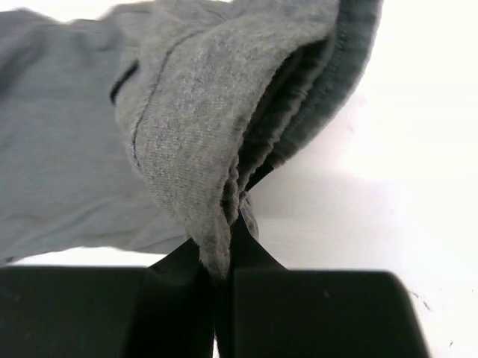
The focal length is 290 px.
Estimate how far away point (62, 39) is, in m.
0.296
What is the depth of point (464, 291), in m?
0.313
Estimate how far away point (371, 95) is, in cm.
27.9
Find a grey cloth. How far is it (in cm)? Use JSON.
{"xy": [72, 193], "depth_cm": 32.8}
